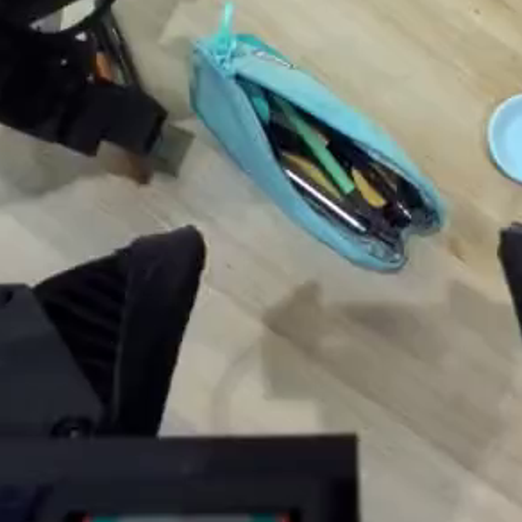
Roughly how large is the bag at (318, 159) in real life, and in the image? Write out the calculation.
Physical size ≈ 21.3 cm
Edges: (193, 56), (408, 234)
Apparent size = √((408 - 193)² + (234 - 56)²) = 279 px
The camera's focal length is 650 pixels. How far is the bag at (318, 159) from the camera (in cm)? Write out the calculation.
Distance from the camera = focal length · physical size / apparent size = 650 · 21.3 / 279 = 49.6 cm
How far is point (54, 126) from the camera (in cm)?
41.0
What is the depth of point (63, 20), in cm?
54.5
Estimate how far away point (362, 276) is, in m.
0.540
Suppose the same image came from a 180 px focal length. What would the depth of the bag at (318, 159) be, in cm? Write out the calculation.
Distance from the camera = focal length · physical size / apparent size = 180 · 21.3 / 279 = 13.7 cm
